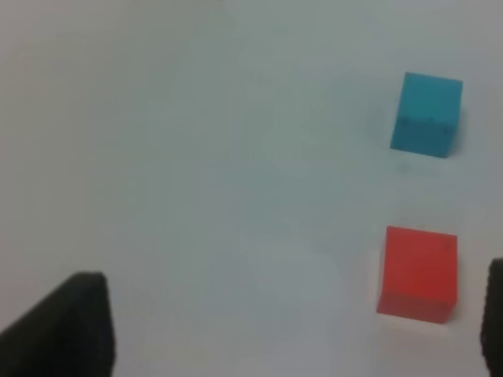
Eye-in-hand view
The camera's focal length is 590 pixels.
After rotating the image 180 degrees, would the cyan-blue cube at (427, 114) be shown lower than the red cube at (418, 273)?
Yes.
Would a gripper starting at the left edge of the image have more or less risk of hitting the red cube at (418, 273) than one at the right edge?
Less.
Dragging the cyan-blue cube at (427, 114) to the right in the image: toward the centre or away from the centre?
Away from the centre.
